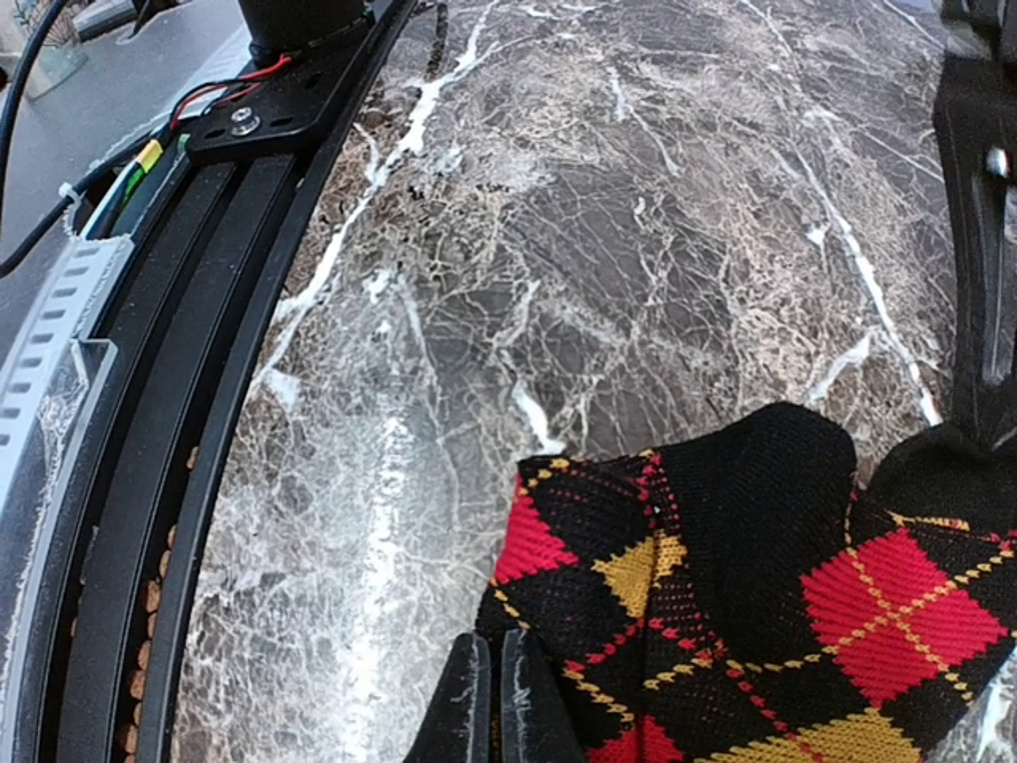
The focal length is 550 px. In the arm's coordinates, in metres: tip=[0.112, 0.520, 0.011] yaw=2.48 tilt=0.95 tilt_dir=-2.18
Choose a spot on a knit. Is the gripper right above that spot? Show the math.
Knit: at (728, 604)
Where the gripper would land: (500, 658)
Error right in the image ≈ 0.044 m
Error up in the image ≈ 0.007 m
Image right, in the arm's axes = (cos(yaw), sin(yaw)) = (cos(2.48), sin(2.48)) = (-0.789, 0.614)
Image up, in the arm's axes = (-sin(yaw), cos(yaw)) = (-0.614, -0.789)
Move = error right × image right + error up × image up = 0.044 × (-0.789, 0.614) + 0.007 × (-0.614, -0.789) = (-0.039, 0.021) m
New position = tip + move = (0.112, 0.520) + (-0.039, 0.021) = (0.073, 0.541) m
Length of the move = √((-0.039)² + 0.021²) = 0.044 m
Lined up (within 0.02 m)? 0.044 ≥ 0.02, so no
